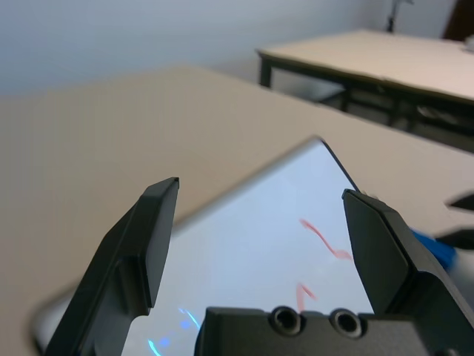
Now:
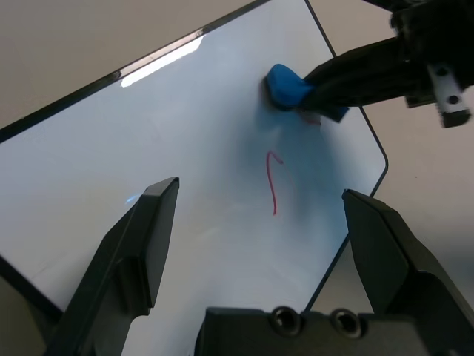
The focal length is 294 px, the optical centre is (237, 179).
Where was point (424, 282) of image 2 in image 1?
on the gripper
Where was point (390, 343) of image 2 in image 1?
on the gripper
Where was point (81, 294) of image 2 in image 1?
on the gripper
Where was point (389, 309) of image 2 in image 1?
on the gripper
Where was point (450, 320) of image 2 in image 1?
on the gripper
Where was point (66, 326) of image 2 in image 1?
on the gripper
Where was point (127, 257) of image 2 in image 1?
on the gripper
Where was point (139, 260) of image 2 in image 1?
on the gripper
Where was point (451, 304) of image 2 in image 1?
on the gripper
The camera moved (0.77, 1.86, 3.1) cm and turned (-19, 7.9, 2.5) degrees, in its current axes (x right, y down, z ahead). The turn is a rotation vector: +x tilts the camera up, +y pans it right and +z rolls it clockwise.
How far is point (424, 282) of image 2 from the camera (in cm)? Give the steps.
Match in image 1: it moves with the camera, so can't triangulate
Depth ≈ 7.8 cm
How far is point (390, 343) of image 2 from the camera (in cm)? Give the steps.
Match in image 1: it moves with the camera, so can't triangulate
Depth ≈ 5.7 cm
